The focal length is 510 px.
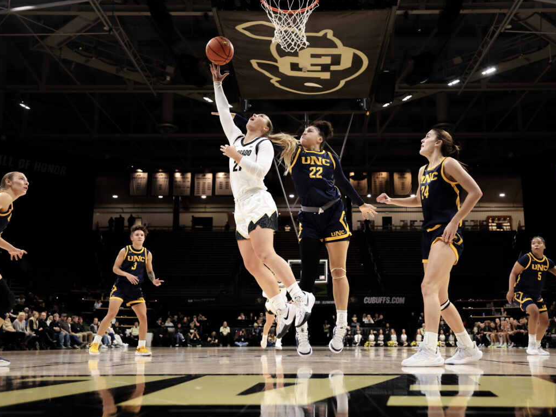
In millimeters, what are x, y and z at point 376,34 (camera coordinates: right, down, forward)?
(2019, -3565, 10541)

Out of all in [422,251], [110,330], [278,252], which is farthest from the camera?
[278,252]

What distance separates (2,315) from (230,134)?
2.89 metres

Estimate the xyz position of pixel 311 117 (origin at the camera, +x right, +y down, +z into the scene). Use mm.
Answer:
(1396, -3812, 21632)

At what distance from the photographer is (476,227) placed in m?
32.1

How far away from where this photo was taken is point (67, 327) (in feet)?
50.5

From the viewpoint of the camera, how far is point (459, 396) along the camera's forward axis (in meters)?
2.22

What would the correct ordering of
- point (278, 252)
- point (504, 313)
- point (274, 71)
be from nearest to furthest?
point (274, 71), point (504, 313), point (278, 252)

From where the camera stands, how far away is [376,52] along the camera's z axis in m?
11.1

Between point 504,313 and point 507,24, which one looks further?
point 504,313

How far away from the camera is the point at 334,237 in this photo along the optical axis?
5.13 metres

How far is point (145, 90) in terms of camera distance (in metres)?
19.4

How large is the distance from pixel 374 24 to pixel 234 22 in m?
2.78

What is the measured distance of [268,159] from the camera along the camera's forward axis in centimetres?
451

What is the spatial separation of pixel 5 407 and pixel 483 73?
18220 millimetres

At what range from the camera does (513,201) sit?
33.4 metres

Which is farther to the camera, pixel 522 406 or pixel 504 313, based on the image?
pixel 504 313

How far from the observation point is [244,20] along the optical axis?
9.98 meters

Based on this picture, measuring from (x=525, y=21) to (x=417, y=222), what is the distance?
18.3 m

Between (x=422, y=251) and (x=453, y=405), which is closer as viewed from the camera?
(x=453, y=405)

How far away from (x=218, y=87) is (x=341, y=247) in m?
1.97

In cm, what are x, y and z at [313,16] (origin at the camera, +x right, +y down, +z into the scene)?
(73, -391, 1043)

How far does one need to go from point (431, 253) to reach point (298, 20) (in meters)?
6.82
